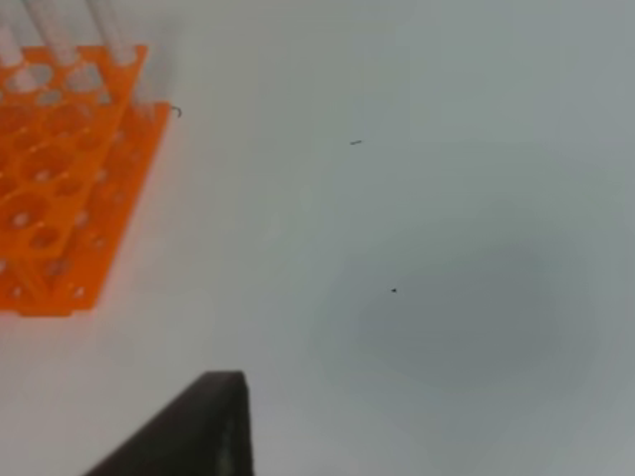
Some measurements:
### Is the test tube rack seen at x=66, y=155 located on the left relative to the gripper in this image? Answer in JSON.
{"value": true}

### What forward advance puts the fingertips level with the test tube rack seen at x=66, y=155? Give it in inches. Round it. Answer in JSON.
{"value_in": 13}

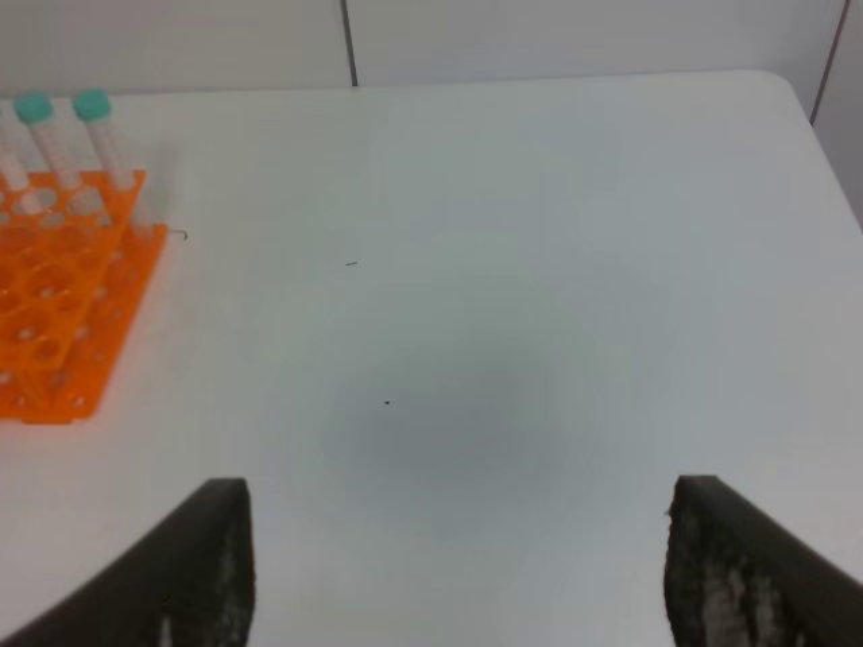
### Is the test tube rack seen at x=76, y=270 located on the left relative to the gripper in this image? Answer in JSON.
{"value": true}

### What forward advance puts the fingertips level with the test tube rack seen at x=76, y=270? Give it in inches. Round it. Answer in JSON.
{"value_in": 13}

